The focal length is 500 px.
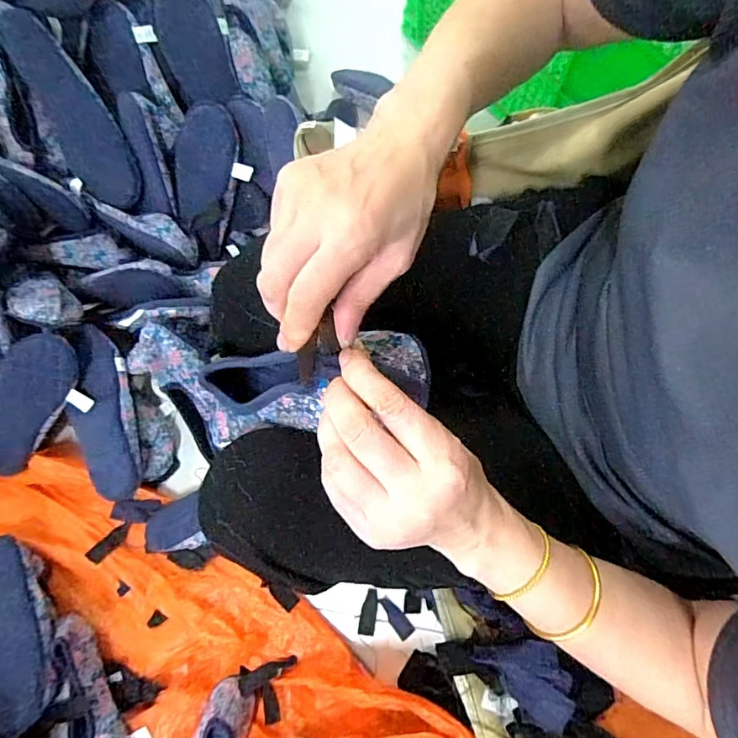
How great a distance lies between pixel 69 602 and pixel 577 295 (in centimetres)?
85.5

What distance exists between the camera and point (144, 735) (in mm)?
737

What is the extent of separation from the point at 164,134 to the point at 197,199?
102 millimetres

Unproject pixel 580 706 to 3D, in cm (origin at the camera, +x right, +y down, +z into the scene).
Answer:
(16.9, 26.6, 38.4)

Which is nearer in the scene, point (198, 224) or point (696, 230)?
point (696, 230)

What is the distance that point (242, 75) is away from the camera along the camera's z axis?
2.601ft

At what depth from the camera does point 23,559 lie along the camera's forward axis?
0.800 meters

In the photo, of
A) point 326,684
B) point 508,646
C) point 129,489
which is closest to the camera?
point 508,646

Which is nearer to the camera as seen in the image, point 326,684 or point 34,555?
point 326,684

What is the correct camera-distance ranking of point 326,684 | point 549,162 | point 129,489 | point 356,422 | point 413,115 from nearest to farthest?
point 356,422 < point 413,115 < point 549,162 < point 326,684 < point 129,489

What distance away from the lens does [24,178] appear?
0.774 metres

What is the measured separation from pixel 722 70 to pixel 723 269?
0.325 ft

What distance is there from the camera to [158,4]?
764 mm

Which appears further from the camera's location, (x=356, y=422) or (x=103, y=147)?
(x=103, y=147)

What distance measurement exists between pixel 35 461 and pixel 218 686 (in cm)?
44.0

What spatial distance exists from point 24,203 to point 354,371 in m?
0.800

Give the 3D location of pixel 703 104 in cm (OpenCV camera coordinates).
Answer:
(17.2, -13.6, 24.1)

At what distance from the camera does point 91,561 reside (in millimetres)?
789

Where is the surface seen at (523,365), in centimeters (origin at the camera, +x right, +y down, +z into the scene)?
(13.7, -0.4, 42.6)

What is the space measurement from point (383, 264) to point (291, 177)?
0.210 feet

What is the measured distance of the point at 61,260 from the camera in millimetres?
853

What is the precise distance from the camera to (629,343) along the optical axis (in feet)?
0.969

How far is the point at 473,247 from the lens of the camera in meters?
0.410
